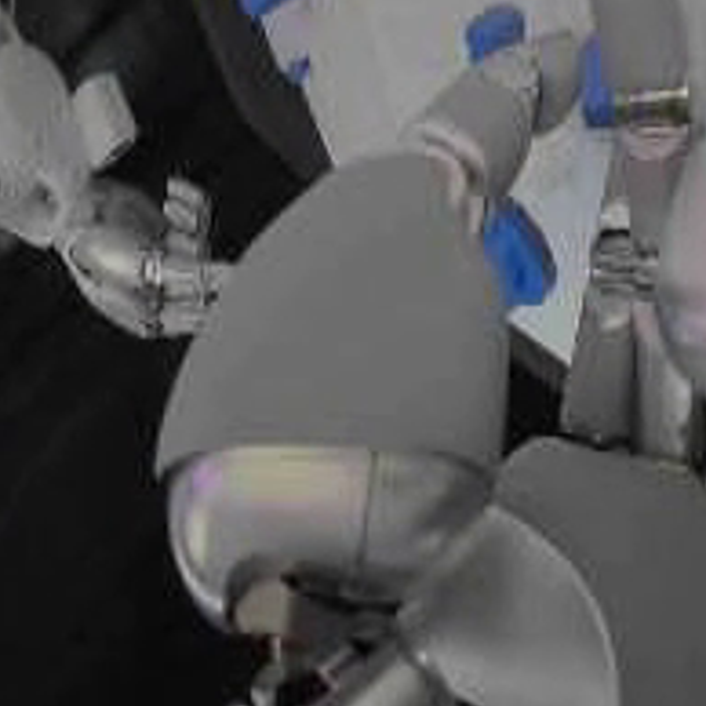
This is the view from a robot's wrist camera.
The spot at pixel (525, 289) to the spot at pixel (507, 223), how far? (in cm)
3.5 cm
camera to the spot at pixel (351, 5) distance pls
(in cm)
22.9 cm
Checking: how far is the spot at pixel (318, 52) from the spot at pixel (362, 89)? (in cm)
4.3 cm
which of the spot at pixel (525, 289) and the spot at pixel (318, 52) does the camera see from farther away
the spot at pixel (318, 52)
